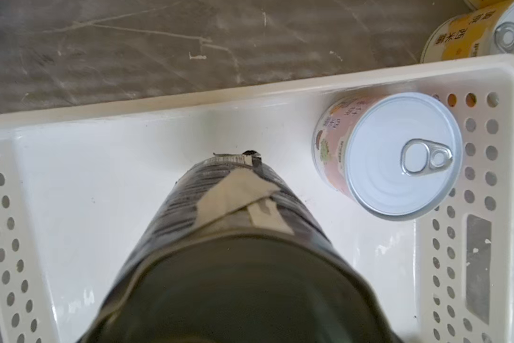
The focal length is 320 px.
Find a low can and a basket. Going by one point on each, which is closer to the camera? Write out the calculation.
Low can: pixel (387, 143), depth ≈ 19.2 cm
Basket: pixel (27, 198), depth ≈ 24.1 cm
Depths: 19.2 < 24.1
Answer: low can
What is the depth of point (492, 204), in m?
0.199
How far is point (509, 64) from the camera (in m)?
0.169
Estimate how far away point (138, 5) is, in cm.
22.9
